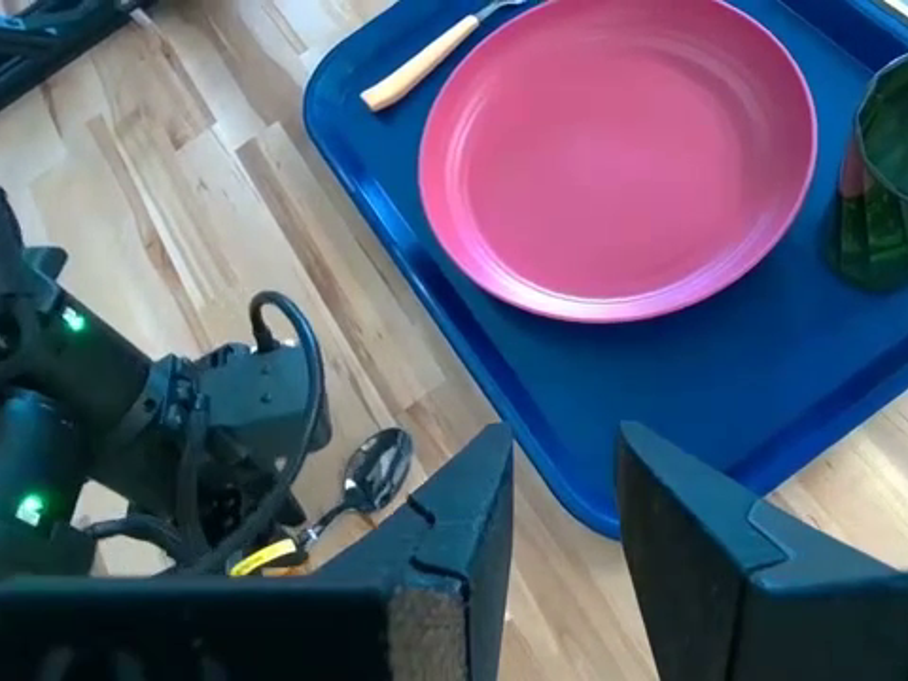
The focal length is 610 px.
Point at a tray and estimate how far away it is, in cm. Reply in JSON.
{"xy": [753, 386], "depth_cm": 36.3}
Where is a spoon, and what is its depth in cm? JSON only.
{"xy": [379, 462], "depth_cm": 39.3}
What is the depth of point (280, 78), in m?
0.53
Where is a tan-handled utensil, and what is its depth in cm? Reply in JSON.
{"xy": [392, 87], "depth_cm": 47.6}
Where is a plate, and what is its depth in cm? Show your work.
Location: (619, 140)
Edges: (419, 161), (814, 161)
Size in pixels = 814 − 419 = 395 px
Real size ≈ 25.0 cm
Distance = focal length × real size / size in pixels = 610 × 25.0 / 395 = 38.6 cm
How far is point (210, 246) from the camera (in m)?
0.48
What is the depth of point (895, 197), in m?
0.27
